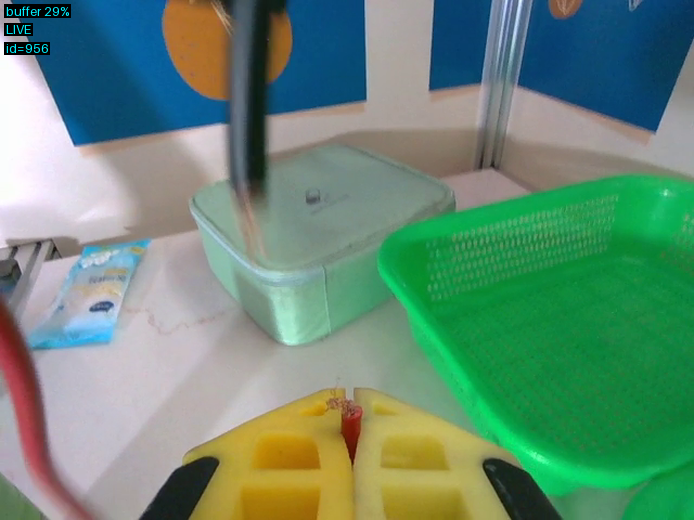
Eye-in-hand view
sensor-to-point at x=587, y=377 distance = 14.5 in
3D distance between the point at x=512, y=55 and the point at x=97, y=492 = 29.9 in
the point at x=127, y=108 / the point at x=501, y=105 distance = 22.7 in
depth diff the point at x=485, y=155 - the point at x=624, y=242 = 10.8 in
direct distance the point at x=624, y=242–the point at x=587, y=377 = 8.4 in
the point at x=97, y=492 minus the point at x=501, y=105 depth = -15.9 in
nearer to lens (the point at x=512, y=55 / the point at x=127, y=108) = The point at x=127, y=108
